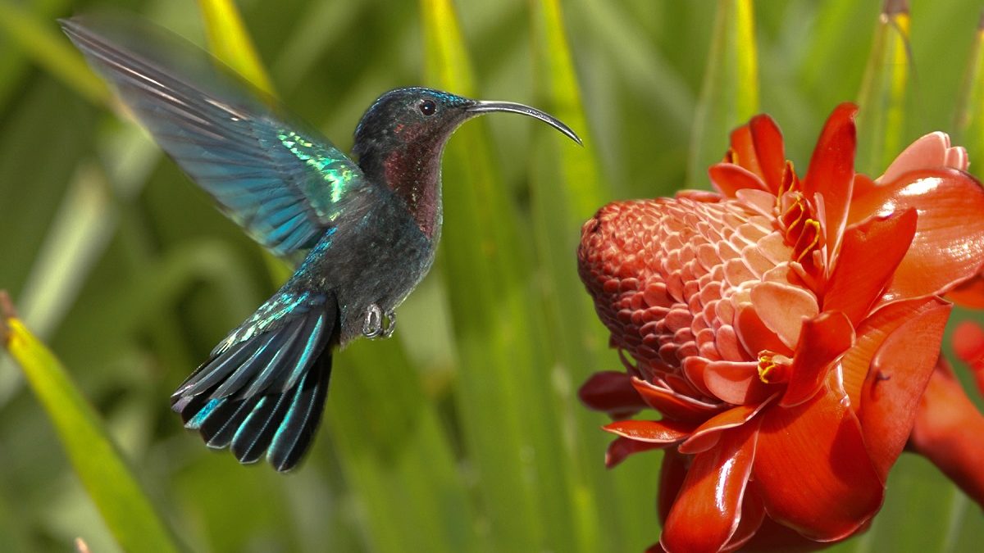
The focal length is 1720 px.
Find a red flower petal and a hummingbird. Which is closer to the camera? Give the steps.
Red flower petal: pixel (899, 385), depth ≈ 37.1 cm
Hummingbird: pixel (287, 216), depth ≈ 42.8 cm
Compare the depths: 37.1 < 42.8
Answer: red flower petal
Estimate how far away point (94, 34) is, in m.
0.39
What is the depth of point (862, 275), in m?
0.39
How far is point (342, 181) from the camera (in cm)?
42.0
